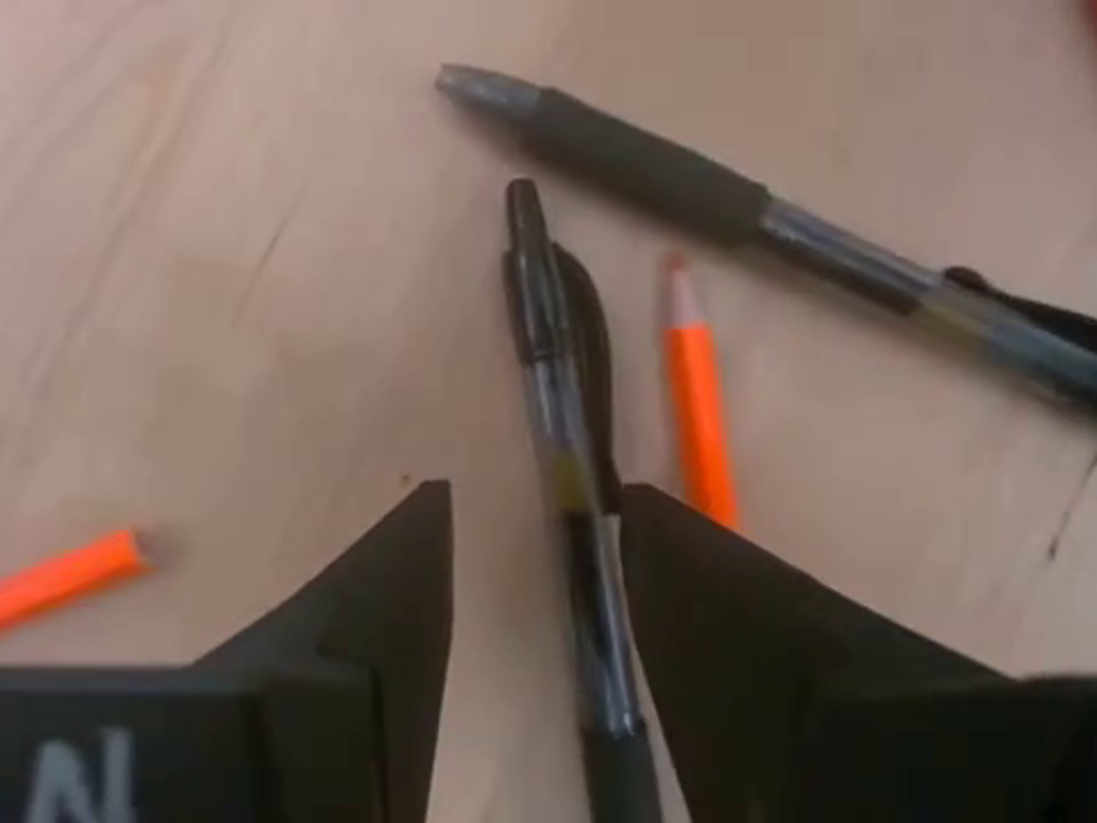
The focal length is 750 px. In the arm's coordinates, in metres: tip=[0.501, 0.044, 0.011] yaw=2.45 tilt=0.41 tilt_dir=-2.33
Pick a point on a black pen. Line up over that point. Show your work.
Black pen: at (556, 412)
Going straight down, the gripper lands at: (517, 524)
Offset right in the picture ≈ 0.005 m
Offset up in the picture ≈ 0.019 m
Picture right, in the arm's axes = (cos(yaw), sin(yaw)) = (cos(2.45), sin(2.45)) = (-0.770, 0.638)
Picture up, in the arm's axes = (-sin(yaw), cos(yaw)) = (-0.638, -0.770)
Move = offset right × picture right + offset up × picture up = 0.005 × (-0.770, 0.638) + 0.019 × (-0.638, -0.770) = (-0.016, -0.011) m
New position = tip + move = (0.501, 0.044) + (-0.016, -0.011) = (0.485, 0.033) m
Length of the move = √((-0.016)² + (-0.011)²) = 0.019 m
Already lined up (within 0.02 m)? 0.019 < 0.02, so yes
